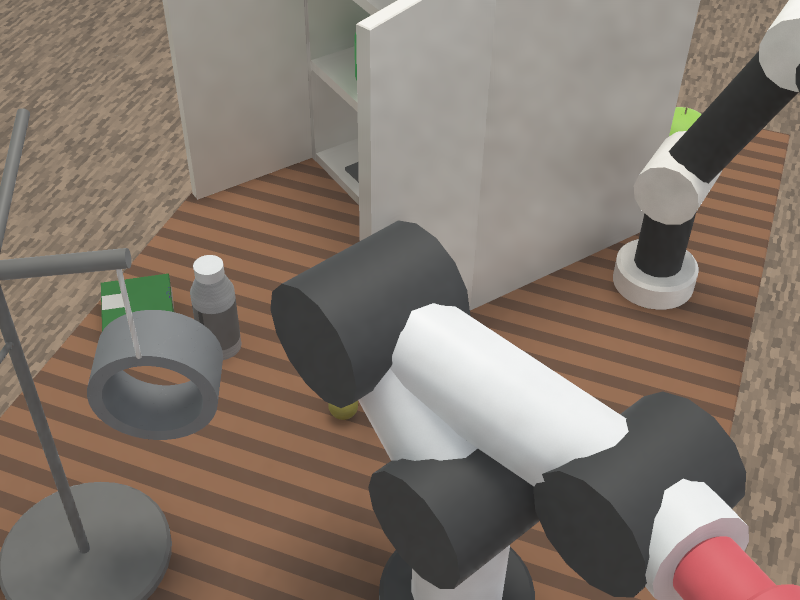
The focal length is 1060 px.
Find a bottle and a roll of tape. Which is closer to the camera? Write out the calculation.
Bottle: at (216, 303), depth ~ 107.2 cm
Roll of tape: at (153, 402), depth ~ 85.1 cm
Comparison: 85.1 < 107.2
Closer: roll of tape
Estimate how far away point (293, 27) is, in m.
1.244
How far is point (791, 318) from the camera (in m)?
2.342
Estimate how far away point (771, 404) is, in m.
2.161
